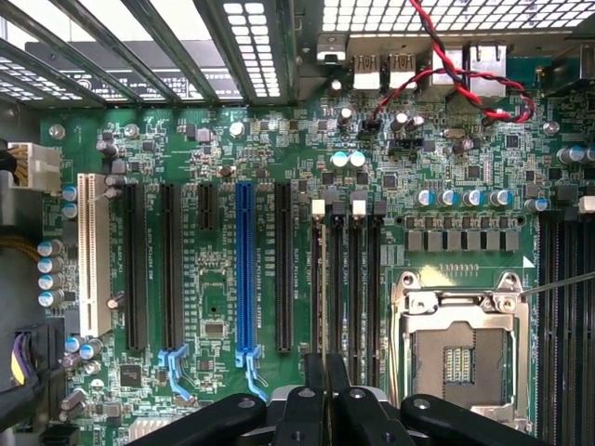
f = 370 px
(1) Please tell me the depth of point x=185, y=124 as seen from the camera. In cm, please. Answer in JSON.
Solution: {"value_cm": 20.2}
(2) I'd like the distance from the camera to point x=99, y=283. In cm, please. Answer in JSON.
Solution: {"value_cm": 19.2}
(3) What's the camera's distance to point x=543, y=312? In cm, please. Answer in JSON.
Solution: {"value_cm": 19.9}
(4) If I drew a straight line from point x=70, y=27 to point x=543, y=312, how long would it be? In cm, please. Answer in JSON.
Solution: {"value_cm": 31.2}
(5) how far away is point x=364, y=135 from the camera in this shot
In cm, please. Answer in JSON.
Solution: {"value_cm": 20.0}
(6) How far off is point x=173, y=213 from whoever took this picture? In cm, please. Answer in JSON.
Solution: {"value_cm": 20.0}
